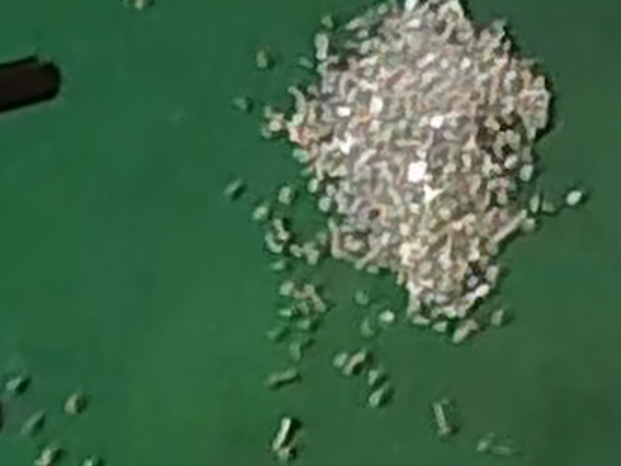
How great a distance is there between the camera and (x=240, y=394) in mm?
249

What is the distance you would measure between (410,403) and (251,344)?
29mm

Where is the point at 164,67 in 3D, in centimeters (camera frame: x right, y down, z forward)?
(-2.6, -3.0, 26.5)

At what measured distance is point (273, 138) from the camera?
0.259m

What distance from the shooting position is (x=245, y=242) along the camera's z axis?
255 millimetres

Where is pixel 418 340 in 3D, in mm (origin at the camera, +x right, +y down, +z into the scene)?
(18, 18, 248)

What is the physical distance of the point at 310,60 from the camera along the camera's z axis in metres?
0.263

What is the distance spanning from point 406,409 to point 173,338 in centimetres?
4.1

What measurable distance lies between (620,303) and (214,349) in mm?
69

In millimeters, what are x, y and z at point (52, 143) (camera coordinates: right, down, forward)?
(-46, -16, 263)

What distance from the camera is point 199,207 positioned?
0.258 meters

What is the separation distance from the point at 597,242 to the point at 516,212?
15 millimetres

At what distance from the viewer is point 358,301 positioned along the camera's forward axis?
25.1 centimetres

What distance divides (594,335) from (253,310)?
0.058m

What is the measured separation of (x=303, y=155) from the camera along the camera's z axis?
0.258 metres

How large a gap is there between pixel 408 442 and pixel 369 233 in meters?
0.036

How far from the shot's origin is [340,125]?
25.8 centimetres

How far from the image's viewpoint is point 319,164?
257 millimetres
